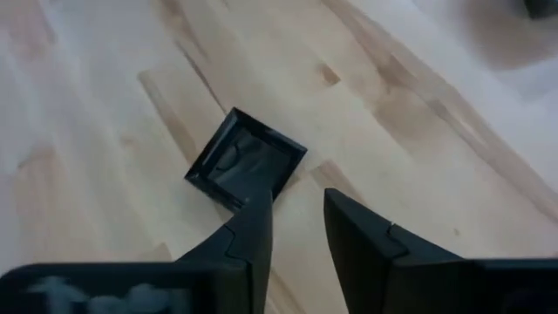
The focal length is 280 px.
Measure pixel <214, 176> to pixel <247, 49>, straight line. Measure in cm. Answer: 11.0 centimeters
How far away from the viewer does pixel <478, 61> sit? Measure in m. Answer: 0.206 meters
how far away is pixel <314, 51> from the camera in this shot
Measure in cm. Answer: 22.6 centimeters
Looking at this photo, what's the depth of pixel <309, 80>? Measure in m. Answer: 0.219 meters
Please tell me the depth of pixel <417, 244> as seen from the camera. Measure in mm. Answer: 65 millimeters
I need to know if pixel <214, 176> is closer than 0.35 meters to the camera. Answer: yes
